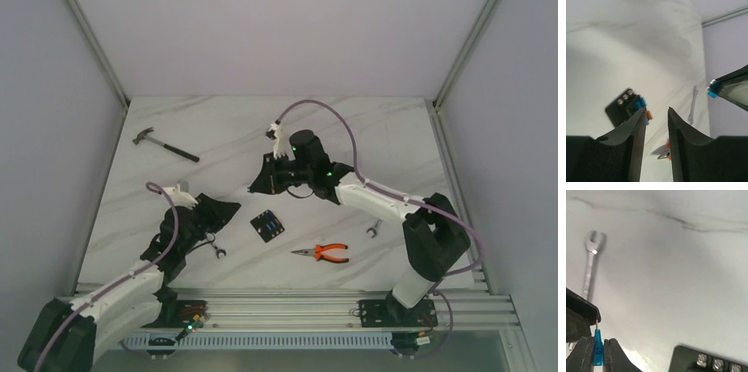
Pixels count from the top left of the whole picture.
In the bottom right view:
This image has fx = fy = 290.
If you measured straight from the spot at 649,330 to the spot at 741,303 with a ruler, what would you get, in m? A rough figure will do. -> approximately 0.09 m
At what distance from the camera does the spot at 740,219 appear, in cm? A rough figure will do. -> approximately 29 cm
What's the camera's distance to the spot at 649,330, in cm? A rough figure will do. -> approximately 31 cm
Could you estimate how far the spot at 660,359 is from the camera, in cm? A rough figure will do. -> approximately 30 cm
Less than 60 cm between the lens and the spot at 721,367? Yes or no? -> yes
